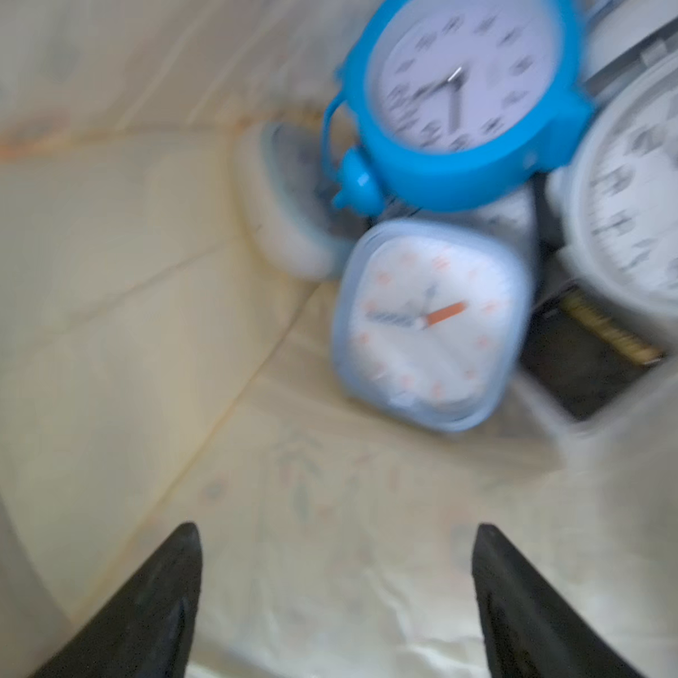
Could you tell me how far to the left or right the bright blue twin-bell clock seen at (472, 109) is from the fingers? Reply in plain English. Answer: The left-right offset of the bright blue twin-bell clock seen at (472, 109) with respect to the end effector is 6.1 cm right.
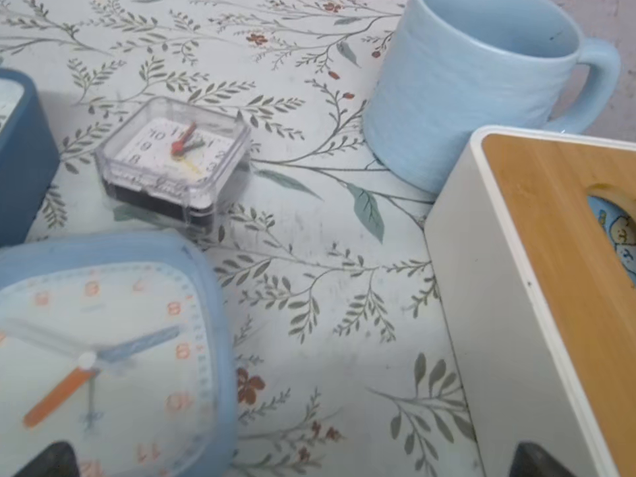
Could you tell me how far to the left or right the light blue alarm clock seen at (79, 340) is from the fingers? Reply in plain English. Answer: The left-right offset of the light blue alarm clock seen at (79, 340) with respect to the end effector is 7.5 cm left.
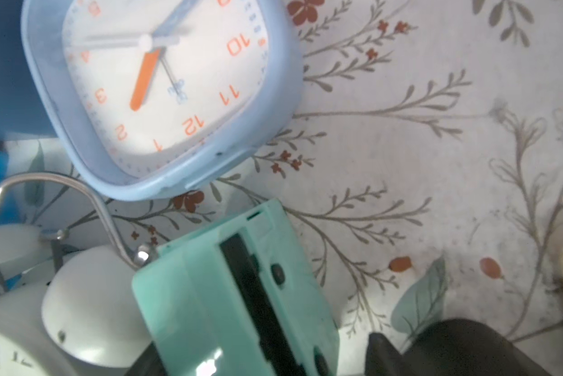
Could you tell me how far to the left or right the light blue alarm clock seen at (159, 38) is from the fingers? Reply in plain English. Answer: The left-right offset of the light blue alarm clock seen at (159, 38) with respect to the end effector is 4.1 cm left.
